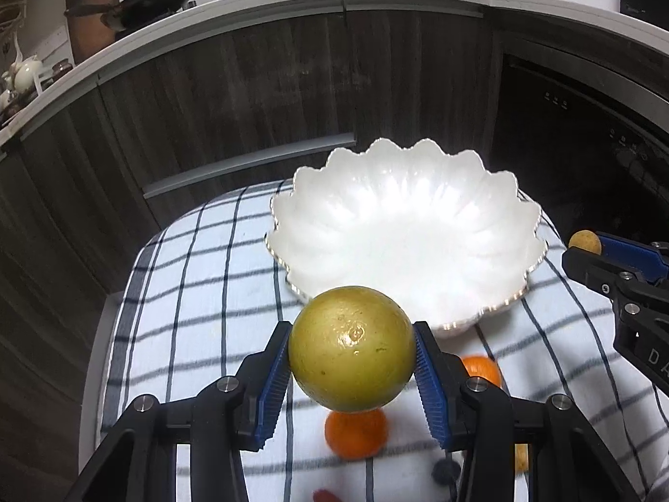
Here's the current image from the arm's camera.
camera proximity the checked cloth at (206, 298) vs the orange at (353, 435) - The orange.
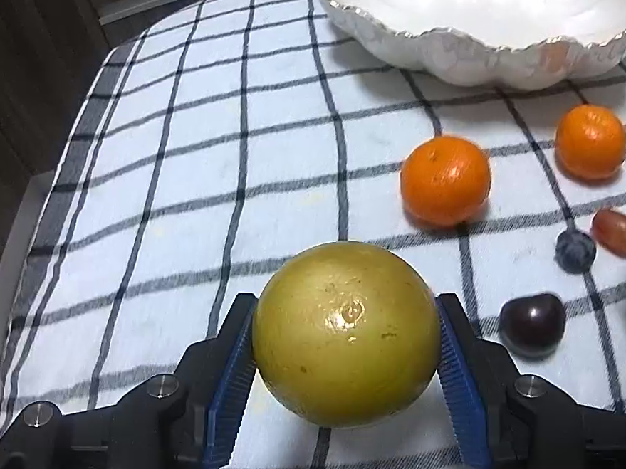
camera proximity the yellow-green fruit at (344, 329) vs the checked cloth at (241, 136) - The yellow-green fruit.
